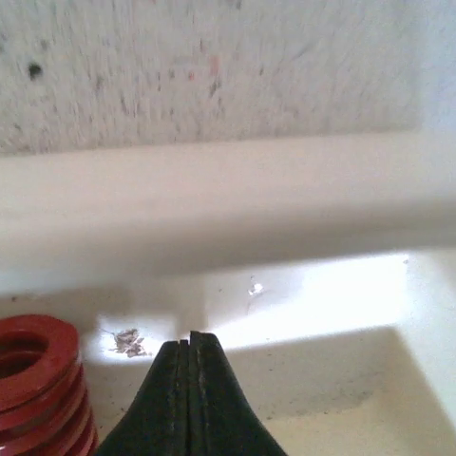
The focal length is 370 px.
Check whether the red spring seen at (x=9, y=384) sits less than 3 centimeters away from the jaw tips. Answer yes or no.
No.
